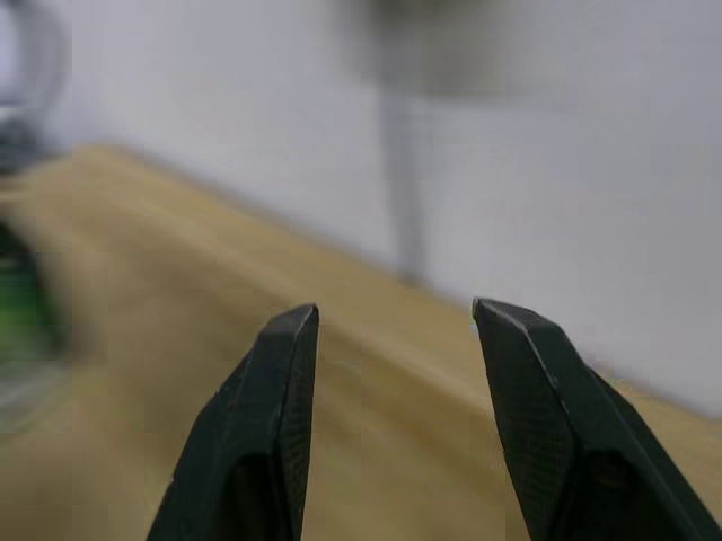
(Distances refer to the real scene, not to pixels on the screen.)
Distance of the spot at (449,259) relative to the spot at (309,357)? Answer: about 24.8 cm
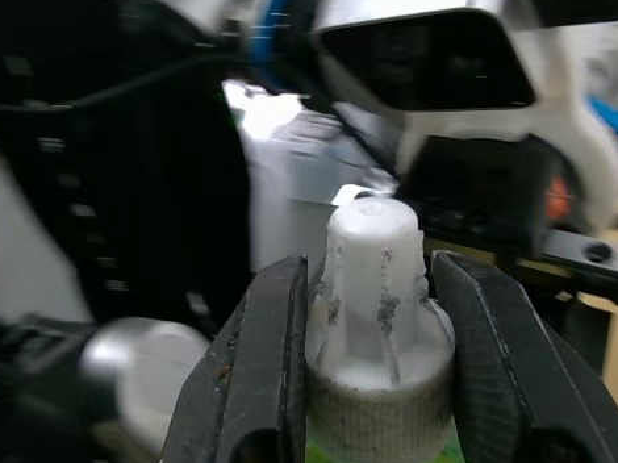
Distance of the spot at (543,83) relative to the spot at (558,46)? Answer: about 0.8 cm
